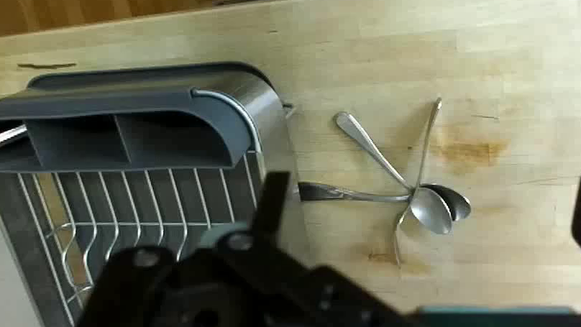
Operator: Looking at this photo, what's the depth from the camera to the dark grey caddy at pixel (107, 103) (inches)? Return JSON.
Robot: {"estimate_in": 17.8}
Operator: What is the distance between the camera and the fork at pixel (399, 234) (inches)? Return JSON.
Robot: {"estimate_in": 22.8}
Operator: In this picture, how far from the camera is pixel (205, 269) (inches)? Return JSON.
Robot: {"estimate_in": 4.6}
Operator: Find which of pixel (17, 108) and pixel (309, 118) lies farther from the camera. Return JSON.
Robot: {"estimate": "pixel (309, 118)"}
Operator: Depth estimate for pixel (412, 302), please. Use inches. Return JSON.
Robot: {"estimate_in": 24.0}
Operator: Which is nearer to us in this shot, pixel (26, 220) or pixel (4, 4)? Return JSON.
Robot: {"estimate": "pixel (26, 220)"}
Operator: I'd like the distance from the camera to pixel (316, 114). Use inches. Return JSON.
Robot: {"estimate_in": 21.7}
